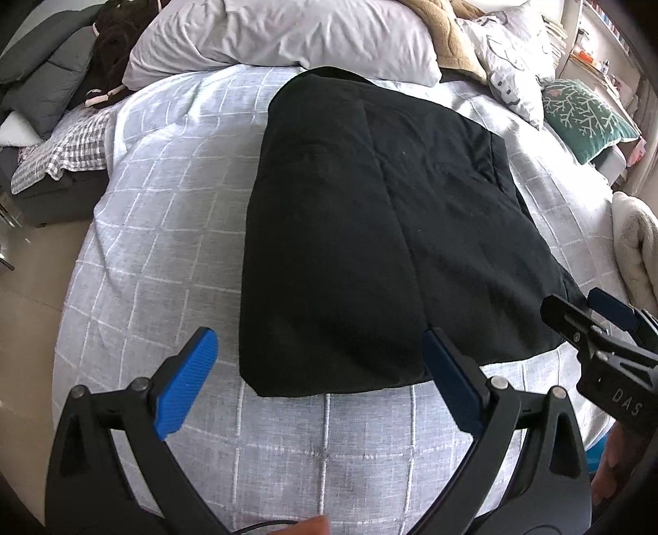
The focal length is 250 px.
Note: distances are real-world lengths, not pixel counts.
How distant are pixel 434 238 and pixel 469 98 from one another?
61.3cm

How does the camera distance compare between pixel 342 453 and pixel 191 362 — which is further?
pixel 342 453

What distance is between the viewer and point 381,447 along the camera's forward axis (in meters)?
0.15

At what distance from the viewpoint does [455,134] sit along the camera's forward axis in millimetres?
200

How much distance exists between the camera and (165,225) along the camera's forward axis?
0.859 feet

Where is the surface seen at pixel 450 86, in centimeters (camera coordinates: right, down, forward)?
(36.8, -48.8, 49.7)

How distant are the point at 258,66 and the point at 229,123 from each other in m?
0.23

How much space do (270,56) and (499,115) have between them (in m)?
0.56

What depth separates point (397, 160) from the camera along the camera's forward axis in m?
0.17

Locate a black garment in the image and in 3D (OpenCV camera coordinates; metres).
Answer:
(382, 230), at (0.038, -0.019, 0.144)

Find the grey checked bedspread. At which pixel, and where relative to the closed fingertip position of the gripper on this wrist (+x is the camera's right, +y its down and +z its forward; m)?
(172, 230), offset (-0.168, -0.073, 0.127)

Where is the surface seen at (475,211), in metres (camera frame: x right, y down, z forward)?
(0.119, -0.039, 0.160)

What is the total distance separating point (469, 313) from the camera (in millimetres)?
130

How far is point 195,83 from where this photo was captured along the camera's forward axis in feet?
1.40

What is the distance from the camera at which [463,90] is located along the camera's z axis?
1.595 ft

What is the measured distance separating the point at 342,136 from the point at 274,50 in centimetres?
44.5

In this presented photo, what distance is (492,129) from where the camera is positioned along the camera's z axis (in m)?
0.39

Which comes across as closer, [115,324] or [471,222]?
[471,222]

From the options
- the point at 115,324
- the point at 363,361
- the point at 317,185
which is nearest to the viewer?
the point at 363,361
